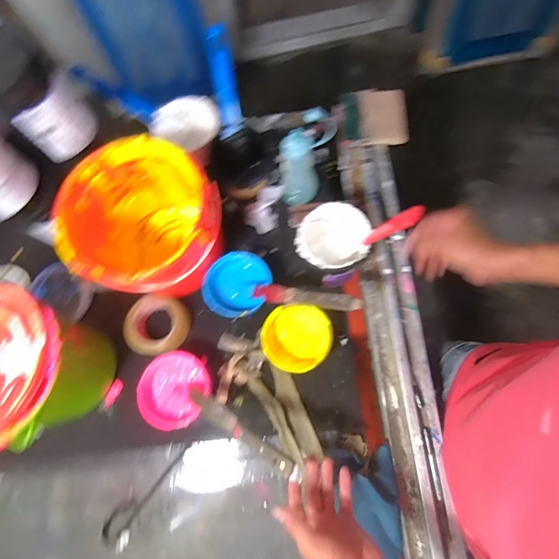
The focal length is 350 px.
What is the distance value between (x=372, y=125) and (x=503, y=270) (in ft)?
1.336

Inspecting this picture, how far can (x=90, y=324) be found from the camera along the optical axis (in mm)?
658

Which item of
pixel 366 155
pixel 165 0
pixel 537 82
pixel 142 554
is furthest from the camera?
pixel 537 82

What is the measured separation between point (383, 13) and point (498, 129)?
84.1 cm

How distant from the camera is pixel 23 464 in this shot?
25.03 inches

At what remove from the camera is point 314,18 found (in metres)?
1.752

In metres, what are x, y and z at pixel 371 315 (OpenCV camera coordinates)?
(0.177, 0.069, 0.666)

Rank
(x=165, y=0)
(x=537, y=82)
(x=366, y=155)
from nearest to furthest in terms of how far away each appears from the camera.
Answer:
1. (x=366, y=155)
2. (x=165, y=0)
3. (x=537, y=82)

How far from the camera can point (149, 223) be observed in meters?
0.725

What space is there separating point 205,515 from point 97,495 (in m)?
0.199

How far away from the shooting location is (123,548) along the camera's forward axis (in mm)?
582

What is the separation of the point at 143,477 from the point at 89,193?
501 millimetres

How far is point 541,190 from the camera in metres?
1.444

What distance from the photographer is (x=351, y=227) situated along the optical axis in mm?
572

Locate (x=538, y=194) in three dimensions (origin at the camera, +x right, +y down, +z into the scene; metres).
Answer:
(1.075, -0.353, 1.441)

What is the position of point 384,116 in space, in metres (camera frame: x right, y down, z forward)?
(0.211, -0.329, 0.701)

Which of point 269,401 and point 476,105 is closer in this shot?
point 269,401

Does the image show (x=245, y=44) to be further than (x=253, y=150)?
Yes

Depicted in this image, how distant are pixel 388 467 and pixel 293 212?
49.6cm

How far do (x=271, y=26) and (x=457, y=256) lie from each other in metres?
1.761

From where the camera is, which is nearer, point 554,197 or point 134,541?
point 134,541

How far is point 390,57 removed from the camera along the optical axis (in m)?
1.696

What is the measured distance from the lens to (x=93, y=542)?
58.7 cm
